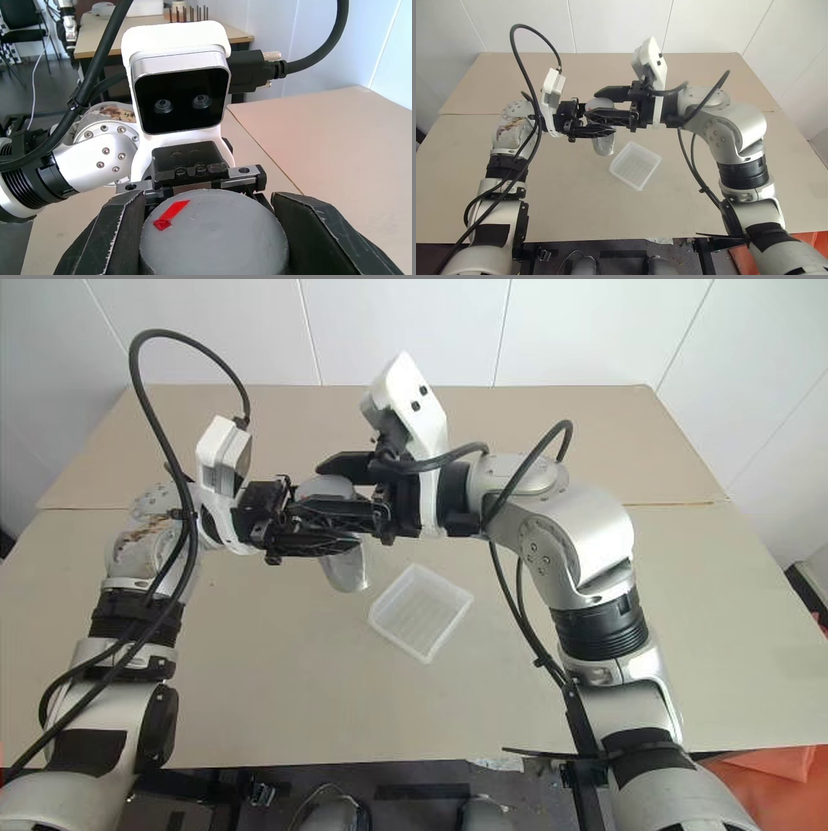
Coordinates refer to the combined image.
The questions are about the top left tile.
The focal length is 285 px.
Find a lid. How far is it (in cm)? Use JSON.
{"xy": [213, 256], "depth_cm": 8.1}
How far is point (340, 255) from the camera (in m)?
0.063
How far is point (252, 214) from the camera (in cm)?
9.4
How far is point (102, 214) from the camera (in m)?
0.077
